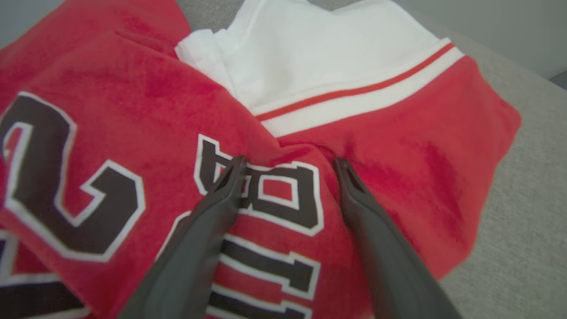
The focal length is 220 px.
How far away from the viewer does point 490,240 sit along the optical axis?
0.10 meters

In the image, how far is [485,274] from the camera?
0.316ft

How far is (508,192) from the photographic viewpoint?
109 mm

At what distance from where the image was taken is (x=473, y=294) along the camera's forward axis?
0.307 feet

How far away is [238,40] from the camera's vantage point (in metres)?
0.14

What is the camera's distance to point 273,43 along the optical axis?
13.8 centimetres

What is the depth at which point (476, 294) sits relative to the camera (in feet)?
0.31

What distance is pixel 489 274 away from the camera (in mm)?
96

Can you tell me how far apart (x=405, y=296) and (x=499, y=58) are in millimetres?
186

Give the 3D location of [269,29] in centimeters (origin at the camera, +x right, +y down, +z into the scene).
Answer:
(-0.9, -8.1, 14.4)

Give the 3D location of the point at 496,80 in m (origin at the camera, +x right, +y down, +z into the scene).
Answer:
(0.139, -0.046, 0.135)
